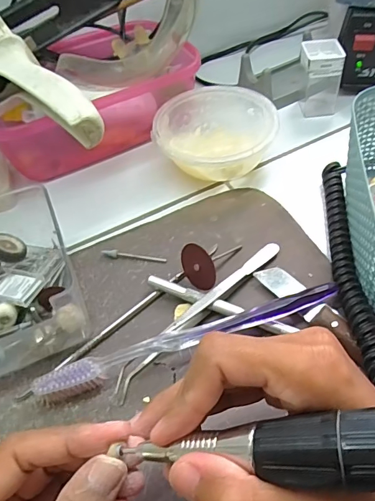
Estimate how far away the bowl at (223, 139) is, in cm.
37.3
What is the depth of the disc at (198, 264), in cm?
29.5
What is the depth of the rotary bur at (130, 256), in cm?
31.6
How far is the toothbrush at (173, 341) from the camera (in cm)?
26.6
